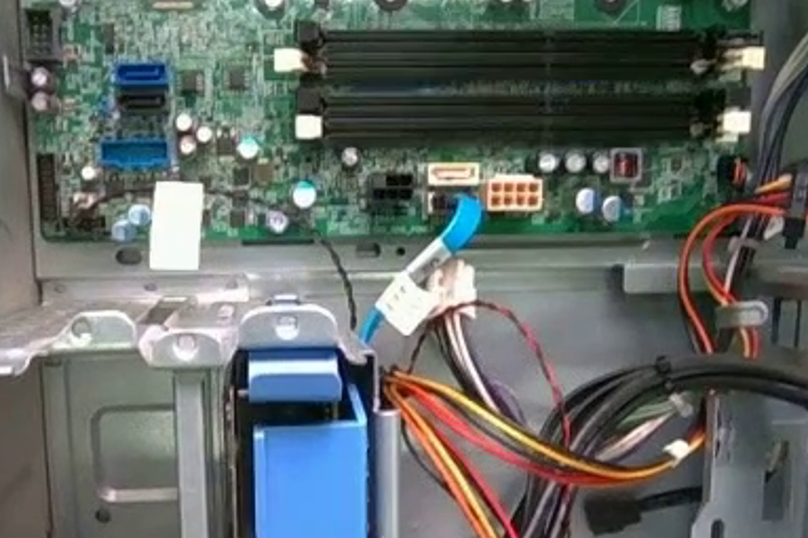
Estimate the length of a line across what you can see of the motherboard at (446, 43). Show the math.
Actual size ≈ 23.7 cm
Opposite edges: (24, 43), (749, 43)
Apparent size = 749 − 24 = 725 px
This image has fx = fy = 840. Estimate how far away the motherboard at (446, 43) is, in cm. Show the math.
Distance = focal length × actual size / apparent size = 840 × 23.7 / 725 = 27.5 cm
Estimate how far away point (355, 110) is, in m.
0.277
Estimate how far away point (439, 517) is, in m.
0.322
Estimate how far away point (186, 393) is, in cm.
15.5
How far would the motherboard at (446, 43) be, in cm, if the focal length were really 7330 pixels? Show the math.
Distance = focal length × actual size / apparent size = 7330 × 23.7 / 725 = 239.6 cm
